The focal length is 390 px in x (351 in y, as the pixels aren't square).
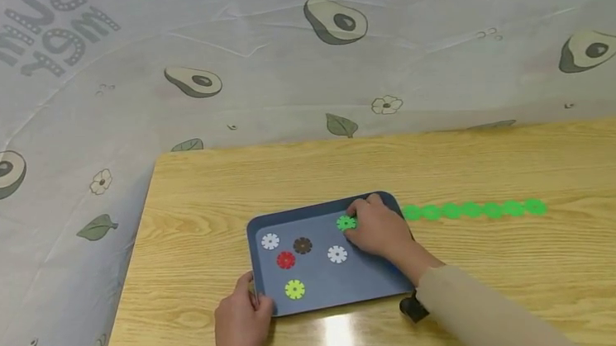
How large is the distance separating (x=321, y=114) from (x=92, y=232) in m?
0.512

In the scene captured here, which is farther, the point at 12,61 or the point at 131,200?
the point at 131,200

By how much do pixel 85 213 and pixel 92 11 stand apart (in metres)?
0.417

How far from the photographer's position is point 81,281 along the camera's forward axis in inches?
28.70

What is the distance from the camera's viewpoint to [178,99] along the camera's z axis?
712 millimetres

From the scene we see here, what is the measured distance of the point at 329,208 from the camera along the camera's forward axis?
0.742 meters

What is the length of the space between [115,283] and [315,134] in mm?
547

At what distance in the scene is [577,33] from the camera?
0.584 meters

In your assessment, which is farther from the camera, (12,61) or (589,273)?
(589,273)

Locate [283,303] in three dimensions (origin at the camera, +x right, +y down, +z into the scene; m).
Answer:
(-0.043, 0.230, 0.671)

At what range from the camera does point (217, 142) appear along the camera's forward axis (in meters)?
0.842

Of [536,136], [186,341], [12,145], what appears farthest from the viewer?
[536,136]

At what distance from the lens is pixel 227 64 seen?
646 mm

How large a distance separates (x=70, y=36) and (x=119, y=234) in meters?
0.477

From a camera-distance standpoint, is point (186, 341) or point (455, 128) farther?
point (455, 128)

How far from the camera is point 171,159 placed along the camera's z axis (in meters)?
0.850

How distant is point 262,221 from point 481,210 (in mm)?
374

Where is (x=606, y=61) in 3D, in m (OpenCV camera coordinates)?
(0.452, -0.193, 0.650)

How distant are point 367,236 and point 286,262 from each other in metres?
0.155

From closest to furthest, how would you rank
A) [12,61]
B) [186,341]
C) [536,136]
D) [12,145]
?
1. [12,61]
2. [12,145]
3. [186,341]
4. [536,136]

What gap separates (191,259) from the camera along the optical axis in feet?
2.373

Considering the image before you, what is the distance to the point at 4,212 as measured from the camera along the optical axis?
535 millimetres

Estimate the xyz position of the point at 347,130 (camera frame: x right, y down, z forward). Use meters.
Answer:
(0.078, -0.097, 0.810)
